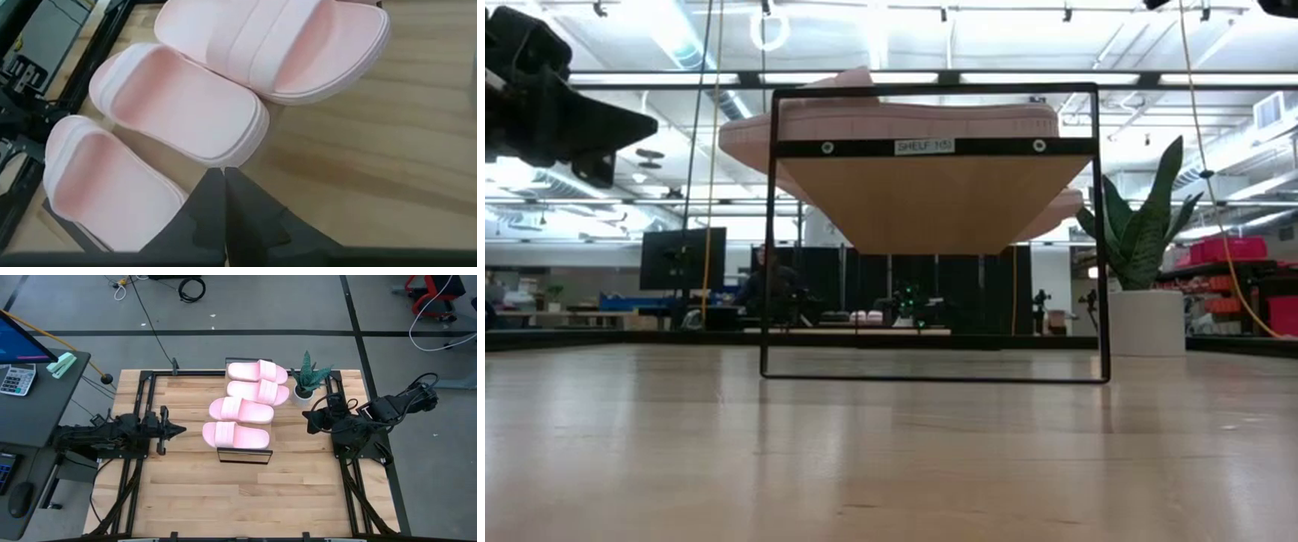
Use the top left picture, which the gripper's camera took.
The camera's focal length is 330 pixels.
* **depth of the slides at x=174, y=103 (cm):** 33.6
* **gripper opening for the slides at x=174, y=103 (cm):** 8.6
